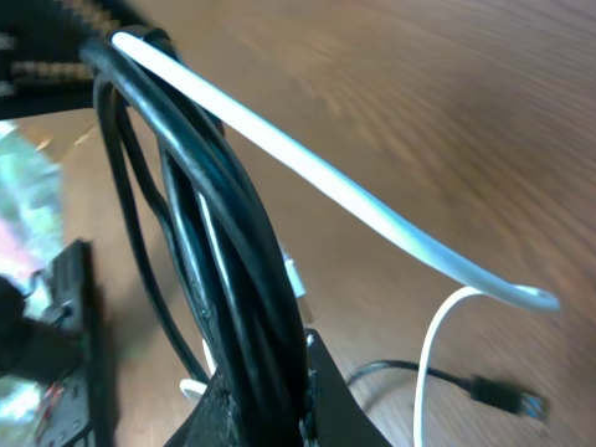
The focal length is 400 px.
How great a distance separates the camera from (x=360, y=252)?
0.359m

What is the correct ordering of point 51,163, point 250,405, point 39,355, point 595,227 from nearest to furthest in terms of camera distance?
1. point 250,405
2. point 595,227
3. point 39,355
4. point 51,163

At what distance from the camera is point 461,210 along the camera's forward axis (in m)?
0.335

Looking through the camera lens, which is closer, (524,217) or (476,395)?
(476,395)

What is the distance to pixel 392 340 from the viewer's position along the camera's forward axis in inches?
12.06

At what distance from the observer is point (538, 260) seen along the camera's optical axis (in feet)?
0.946

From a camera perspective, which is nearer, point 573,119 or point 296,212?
point 573,119

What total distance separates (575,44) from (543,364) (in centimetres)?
28.2

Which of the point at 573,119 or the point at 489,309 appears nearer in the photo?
the point at 489,309

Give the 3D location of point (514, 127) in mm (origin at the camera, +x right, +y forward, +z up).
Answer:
(182, 351, 81)

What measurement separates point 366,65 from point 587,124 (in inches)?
9.70

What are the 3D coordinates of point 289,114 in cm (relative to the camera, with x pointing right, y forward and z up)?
(-1.1, 51.2, 13.8)

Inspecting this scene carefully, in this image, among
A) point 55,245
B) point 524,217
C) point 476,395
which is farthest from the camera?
point 55,245

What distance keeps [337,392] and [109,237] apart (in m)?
0.581

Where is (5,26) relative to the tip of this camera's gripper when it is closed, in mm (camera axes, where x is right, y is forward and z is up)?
(-99, 42, 106)

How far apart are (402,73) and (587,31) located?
0.529 ft

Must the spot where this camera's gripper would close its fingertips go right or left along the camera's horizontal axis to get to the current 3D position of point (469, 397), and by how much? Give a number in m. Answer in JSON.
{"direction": "right", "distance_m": 0.116}

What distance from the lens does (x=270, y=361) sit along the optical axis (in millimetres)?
68

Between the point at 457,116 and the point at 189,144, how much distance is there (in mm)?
369

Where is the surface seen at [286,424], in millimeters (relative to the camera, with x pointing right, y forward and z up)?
(-2, 62, -31)

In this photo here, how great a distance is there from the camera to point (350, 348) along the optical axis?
318 mm

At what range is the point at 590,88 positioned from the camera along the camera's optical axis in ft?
1.108

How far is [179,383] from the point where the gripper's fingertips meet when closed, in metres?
0.325

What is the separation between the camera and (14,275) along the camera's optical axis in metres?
0.971

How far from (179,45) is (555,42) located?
0.681 metres

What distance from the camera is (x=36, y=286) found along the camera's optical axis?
0.513 meters

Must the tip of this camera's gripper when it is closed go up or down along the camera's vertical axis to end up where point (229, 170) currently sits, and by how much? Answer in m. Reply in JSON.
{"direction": "up", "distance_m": 0.044}
